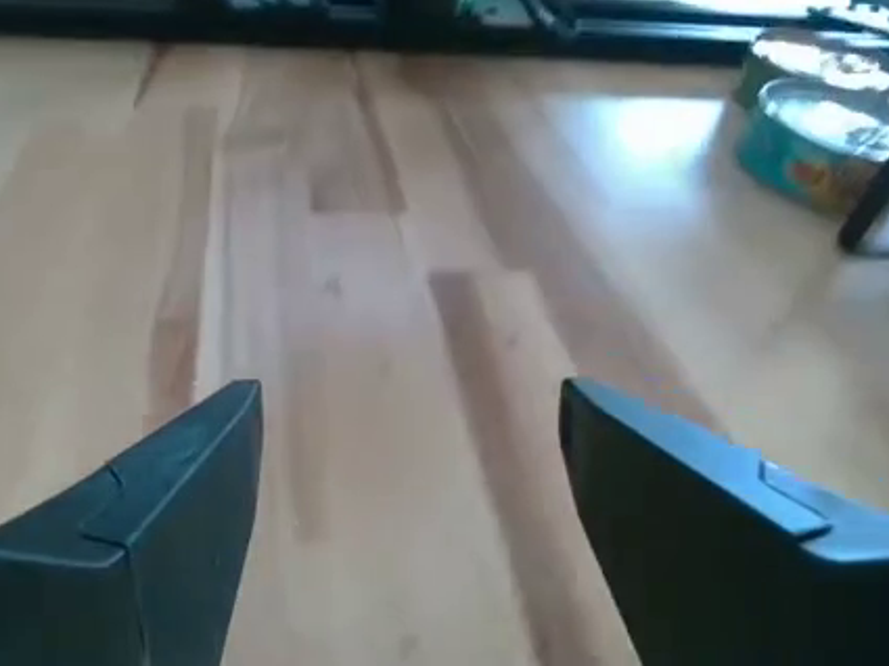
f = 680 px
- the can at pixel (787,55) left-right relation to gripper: right
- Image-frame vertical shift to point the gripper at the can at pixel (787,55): up
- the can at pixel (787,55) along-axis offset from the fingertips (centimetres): 35
